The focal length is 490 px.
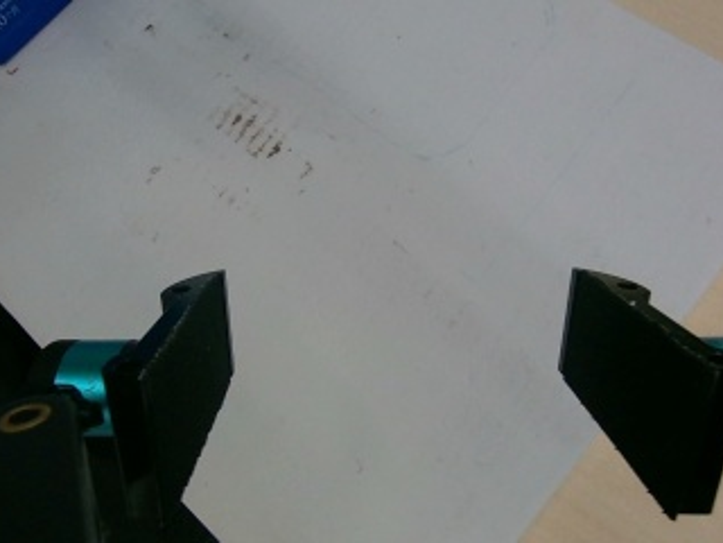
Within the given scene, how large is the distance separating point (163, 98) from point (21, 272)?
7.42 inches

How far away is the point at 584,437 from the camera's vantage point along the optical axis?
32.7cm

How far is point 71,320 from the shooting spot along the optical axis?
14.95 inches

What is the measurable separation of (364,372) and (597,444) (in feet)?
0.53

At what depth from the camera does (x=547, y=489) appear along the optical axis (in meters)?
0.32

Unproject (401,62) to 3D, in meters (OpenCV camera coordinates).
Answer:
(0.032, -0.173, 0.407)

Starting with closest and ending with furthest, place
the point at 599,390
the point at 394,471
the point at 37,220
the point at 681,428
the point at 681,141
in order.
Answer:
the point at 681,428
the point at 599,390
the point at 394,471
the point at 681,141
the point at 37,220

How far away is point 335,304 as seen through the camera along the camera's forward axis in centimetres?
36.3

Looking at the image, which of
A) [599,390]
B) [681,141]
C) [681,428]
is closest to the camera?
[681,428]

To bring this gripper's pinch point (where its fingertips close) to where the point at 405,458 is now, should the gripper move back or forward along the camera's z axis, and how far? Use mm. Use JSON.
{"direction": "forward", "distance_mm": 220}

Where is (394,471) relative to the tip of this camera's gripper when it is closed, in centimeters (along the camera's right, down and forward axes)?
(1.7, 12.8, 21.9)

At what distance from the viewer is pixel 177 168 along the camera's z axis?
403 mm

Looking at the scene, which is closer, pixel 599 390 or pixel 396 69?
pixel 599 390

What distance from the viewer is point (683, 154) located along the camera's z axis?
14.42 inches

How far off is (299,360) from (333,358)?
2.5 centimetres

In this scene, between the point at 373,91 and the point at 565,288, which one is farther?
the point at 373,91

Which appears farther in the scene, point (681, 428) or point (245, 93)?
point (245, 93)

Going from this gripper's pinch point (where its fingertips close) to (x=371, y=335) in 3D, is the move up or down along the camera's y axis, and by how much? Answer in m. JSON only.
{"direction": "down", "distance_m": 0.040}

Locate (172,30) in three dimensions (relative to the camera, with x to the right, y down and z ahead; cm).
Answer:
(-17.1, -21.9, 43.8)

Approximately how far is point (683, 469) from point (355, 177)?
33.1 cm

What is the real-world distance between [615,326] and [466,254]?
0.28 meters

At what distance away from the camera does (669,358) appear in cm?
7.6

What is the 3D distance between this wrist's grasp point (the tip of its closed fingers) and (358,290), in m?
0.25

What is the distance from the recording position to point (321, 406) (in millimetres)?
346

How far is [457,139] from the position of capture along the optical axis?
38.5 centimetres

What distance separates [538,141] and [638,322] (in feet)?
1.07

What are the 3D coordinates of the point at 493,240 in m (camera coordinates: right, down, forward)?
(0.096, -0.022, 0.363)
